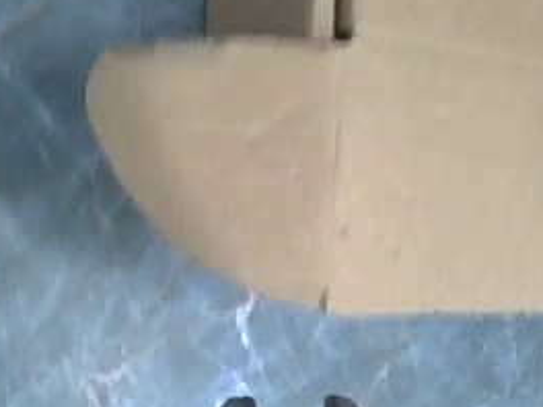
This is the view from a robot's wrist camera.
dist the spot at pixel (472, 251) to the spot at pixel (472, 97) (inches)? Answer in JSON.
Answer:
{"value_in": 1.4}
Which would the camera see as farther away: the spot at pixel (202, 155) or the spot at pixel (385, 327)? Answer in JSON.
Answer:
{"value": "spot at pixel (385, 327)"}
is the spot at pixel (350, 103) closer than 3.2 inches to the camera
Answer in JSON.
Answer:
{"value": false}
